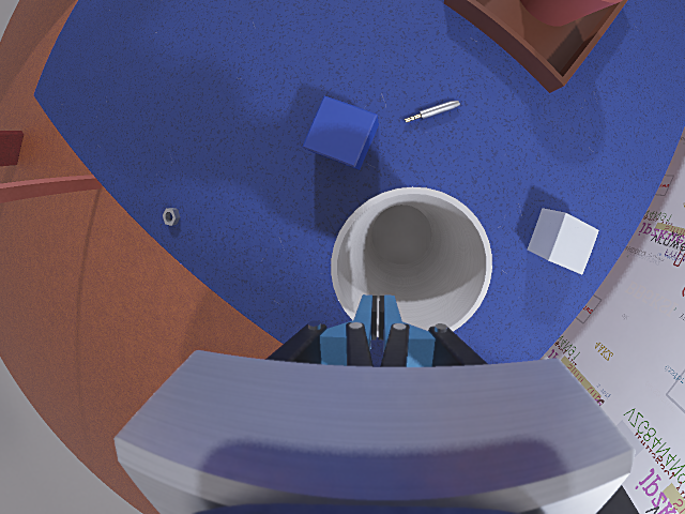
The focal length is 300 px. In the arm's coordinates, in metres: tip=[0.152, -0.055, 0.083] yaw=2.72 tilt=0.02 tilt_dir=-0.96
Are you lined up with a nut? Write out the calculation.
Nut: at (168, 218)
Going straight down, the gripper lands at: (381, 255)
Error right in the picture ≈ -0.214 m
Error up in the picture ≈ 0.032 m
Picture right, in the arm's axes = (cos(yaw), sin(yaw)) = (cos(2.72), sin(2.72)) = (-0.912, 0.409)
Picture up, in the arm's axes = (-sin(yaw), cos(yaw)) = (-0.409, -0.912)
Move = error right * picture right + error up * picture up = -0.214 * (-0.912, 0.409) + 0.032 * (-0.409, -0.912) = (0.182, -0.117) m
Target = tip + move = (0.152, -0.055) + (0.182, -0.117) = (0.334, -0.172) m
Distance to move = sqrt(0.182^2 + (-0.117)^2) = 0.216 m
Lined up (within 0.02 m)? 0.216 >= 0.02, so no
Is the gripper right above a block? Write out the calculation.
Block: at (341, 132)
Going straight down, the gripper lands at: (381, 255)
Error right in the picture ≈ -0.029 m
Error up in the picture ≈ 0.096 m
Picture right, in the arm's axes = (cos(yaw), sin(yaw)) = (cos(2.72), sin(2.72)) = (-0.912, 0.409)
Picture up, in the arm's axes = (-sin(yaw), cos(yaw)) = (-0.409, -0.912)
Move = error right * picture right + error up * picture up = -0.029 * (-0.912, 0.409) + 0.096 * (-0.409, -0.912) = (-0.013, -0.099) m
Target = tip + move = (0.152, -0.055) + (-0.013, -0.099) = (0.139, -0.154) m
Distance to move = sqrt((-0.013)^2 + (-0.099)^2) = 0.100 m
Lined up (within 0.02 m)? 0.100 >= 0.02, so no
